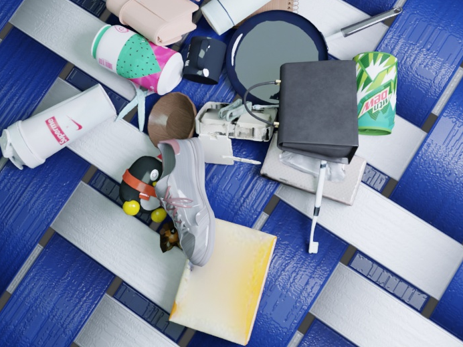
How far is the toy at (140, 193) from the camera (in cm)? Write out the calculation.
Edges: (153, 156), (153, 221)
Actual span ~ 12.2 cm
Apparent span = 221 - 156 = 65 px
Focal length ~ 610 px
Depth = focal length * actual span / apparent span = 610 * 12.2 / 65 = 114.5 cm
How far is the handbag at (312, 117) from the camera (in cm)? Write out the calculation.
Edges: (327, 60), (327, 161)
Actual span ~ 18.1 cm
Apparent span = 161 - 60 = 101 px
Depth = focal length * actual span / apparent span = 610 * 18.1 / 101 = 109.3 cm
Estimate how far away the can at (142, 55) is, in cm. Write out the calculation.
Edges: (93, 38), (181, 80)
Actual span ~ 18.8 cm
Apparent span = sqrt((181 - 93)**2 + (80 - 38)**2) = 98 px
Depth = focal length * actual span / apparent span = 610 * 18.8 / 98 = 117.0 cm
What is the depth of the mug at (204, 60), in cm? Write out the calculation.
Edges: (208, 37), (200, 83)
Actual span ~ 9.0 cm
Apparent span = sqrt((208 - 200)**2 + (83 - 37)**2) = 47 px
Depth = focal length * actual span / apparent span = 610 * 9.0 / 47 = 116.8 cm
